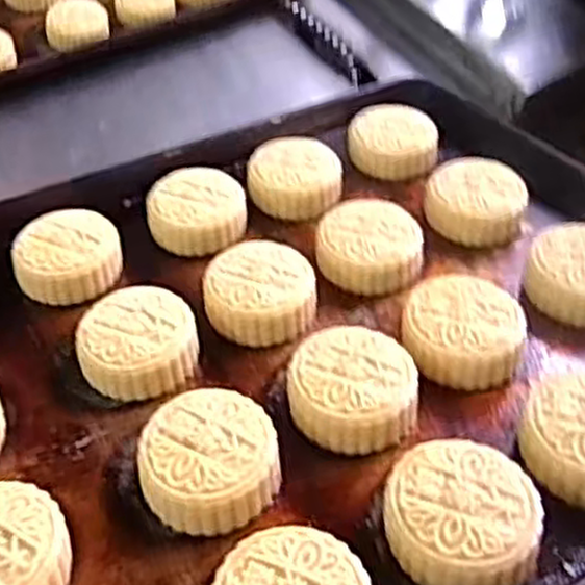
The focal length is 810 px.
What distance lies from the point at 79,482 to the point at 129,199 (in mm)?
234

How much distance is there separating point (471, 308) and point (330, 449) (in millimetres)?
114

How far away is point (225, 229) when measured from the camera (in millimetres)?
553

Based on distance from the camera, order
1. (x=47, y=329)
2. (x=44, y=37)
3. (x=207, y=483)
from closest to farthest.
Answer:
(x=207, y=483) → (x=47, y=329) → (x=44, y=37)

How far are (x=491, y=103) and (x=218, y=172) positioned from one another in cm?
43.9

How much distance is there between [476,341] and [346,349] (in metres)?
0.071

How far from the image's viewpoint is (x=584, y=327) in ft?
1.643

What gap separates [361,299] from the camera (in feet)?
1.737

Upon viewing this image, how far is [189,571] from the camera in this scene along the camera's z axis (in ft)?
1.289

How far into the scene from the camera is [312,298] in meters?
0.500

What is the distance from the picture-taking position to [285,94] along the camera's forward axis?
2.889 ft

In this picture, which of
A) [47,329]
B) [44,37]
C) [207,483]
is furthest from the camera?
[44,37]

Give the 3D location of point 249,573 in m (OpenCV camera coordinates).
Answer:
(-0.019, 0.114, 0.359)

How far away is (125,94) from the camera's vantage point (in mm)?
857

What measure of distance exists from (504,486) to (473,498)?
0.052 feet

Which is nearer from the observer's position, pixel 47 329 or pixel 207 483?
pixel 207 483

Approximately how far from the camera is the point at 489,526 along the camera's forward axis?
374mm

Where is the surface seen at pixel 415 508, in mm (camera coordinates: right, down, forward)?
(54, 93, 382)

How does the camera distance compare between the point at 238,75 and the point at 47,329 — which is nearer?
the point at 47,329

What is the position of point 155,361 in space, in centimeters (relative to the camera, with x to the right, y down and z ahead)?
(-7.6, 3.6, 45.6)

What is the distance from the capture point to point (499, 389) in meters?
0.467

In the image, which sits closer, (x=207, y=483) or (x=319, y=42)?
(x=207, y=483)

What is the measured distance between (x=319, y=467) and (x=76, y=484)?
0.123 meters
